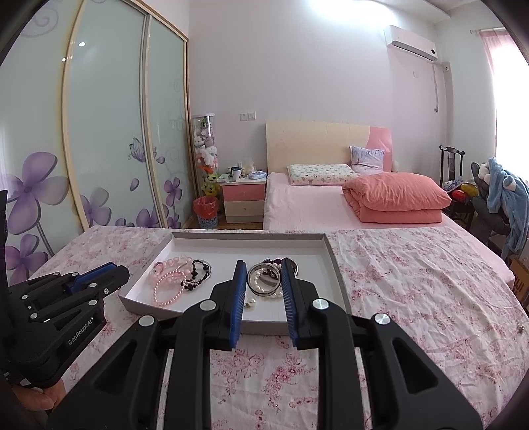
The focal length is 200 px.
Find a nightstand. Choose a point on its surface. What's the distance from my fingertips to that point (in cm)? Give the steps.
Where the fingertips would meet: pixel (265, 270), depth ≈ 12.9 cm
Nightstand: pixel (243, 196), depth ≈ 204.7 cm
Forward = object depth - fingertip depth = 204.7 - 12.9 = 191.8 cm
Right of the fingertips ≈ -20.9 cm
Down from the fingertips ≈ -22.1 cm
Total distance = sqrt(forward^2 + right^2 + down^2) = sqrt(191.8^2 + (-20.9)^2 + (-22.1)^2) = 194.2 cm
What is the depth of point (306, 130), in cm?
203.7
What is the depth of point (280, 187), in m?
1.778
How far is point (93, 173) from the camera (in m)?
0.849
